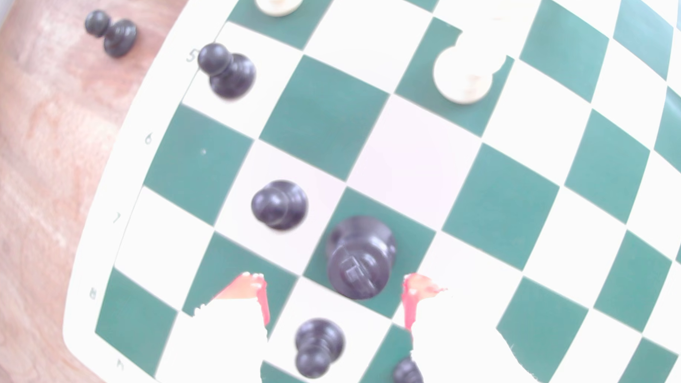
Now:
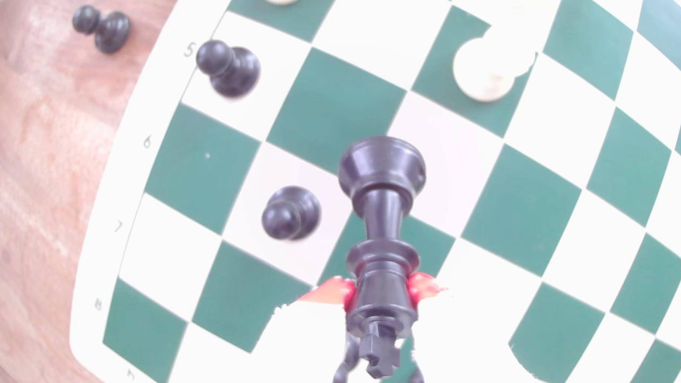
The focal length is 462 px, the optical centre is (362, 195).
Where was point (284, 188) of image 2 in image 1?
[274, 182]
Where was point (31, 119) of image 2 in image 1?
[39, 116]
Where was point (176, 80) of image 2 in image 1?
[177, 82]
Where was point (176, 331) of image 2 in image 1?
[166, 321]
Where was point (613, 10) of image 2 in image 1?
[589, 18]
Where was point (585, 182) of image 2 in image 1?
[563, 179]
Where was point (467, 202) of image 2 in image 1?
[446, 197]
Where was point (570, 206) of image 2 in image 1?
[549, 202]
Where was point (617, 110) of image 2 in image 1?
[594, 112]
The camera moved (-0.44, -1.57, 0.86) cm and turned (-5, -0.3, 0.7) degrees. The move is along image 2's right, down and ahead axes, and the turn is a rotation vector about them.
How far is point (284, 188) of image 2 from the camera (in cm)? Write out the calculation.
Same point in image 1: (274, 182)
Lens distortion: small
With the camera's turn undone = (274, 182) rotated by (5, 0.3, -0.7) degrees = (276, 143)
Disparity in y = 143 - 188 = -45 px
Pixels from centre = 143 - 195 = -52 px
Depth = (focal length * move down - pixels from centre * move ahead) / disparity = (462 * (-1.57) - (-52) * 0.86) / (-45) = (-725.34 - (-44.72)) / (-45) = -680.62 / (-45) = 15.1 cm
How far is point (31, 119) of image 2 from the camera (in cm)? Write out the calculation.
Same point in image 1: (39, 116)
Lens distortion: too large to triangulate
Depth by eye ~ 15.3 cm
